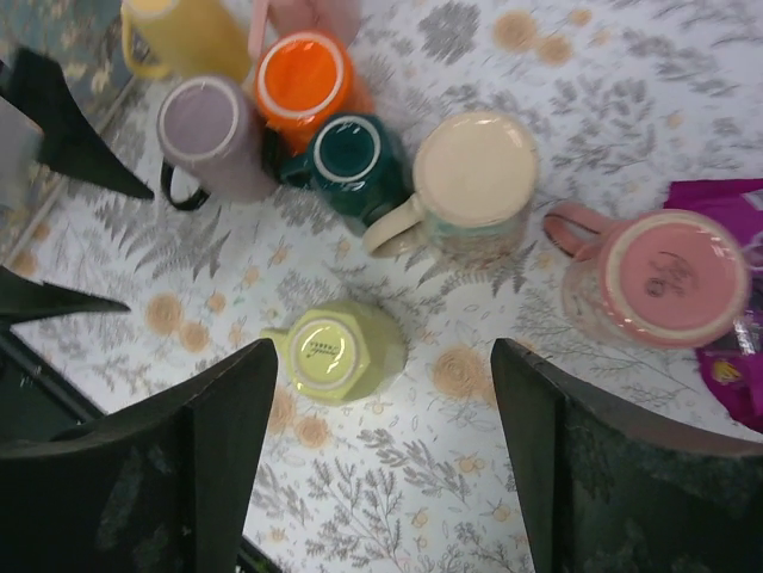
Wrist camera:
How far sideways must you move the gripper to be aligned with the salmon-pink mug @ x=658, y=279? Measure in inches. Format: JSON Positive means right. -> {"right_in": 6.6}
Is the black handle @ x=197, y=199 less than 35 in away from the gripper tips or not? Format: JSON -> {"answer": true}
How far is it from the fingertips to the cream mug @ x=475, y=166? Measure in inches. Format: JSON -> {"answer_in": 6.7}
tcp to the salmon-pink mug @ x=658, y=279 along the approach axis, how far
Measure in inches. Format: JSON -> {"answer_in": 4.1}
